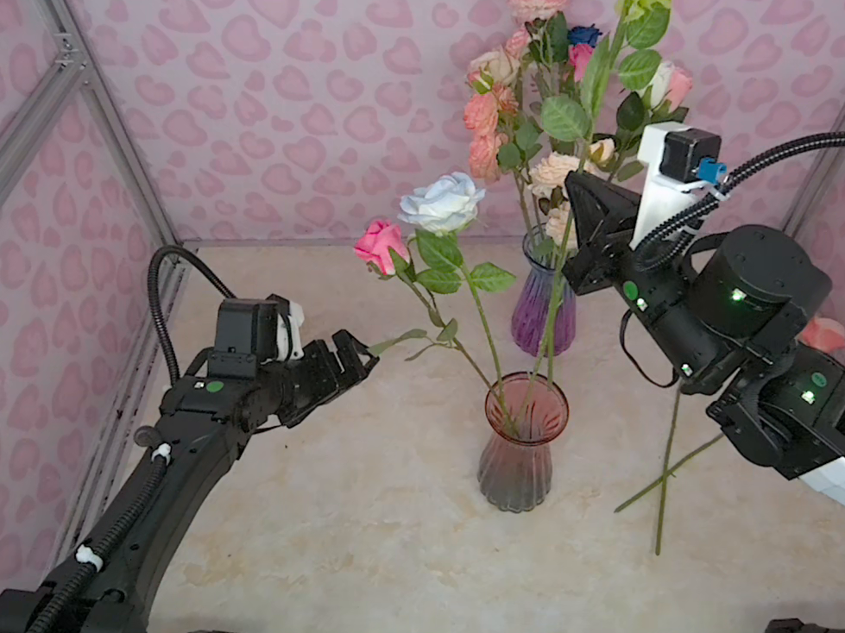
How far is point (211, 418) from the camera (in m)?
0.565
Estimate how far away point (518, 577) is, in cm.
84.5
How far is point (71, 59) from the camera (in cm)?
92.3
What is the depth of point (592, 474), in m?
0.935
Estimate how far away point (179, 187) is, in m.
1.174
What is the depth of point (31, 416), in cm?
88.2
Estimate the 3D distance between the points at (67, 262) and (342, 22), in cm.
54.1
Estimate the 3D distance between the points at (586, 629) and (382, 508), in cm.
30.6
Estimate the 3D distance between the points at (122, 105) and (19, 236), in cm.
29.2
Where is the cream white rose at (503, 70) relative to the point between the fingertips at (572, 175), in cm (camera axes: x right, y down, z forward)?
-3.5, -19.4, 29.0
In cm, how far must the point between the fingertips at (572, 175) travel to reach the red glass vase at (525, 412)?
35.5
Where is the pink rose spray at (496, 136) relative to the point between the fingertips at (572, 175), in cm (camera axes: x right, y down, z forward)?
-4.5, -10.2, 27.4
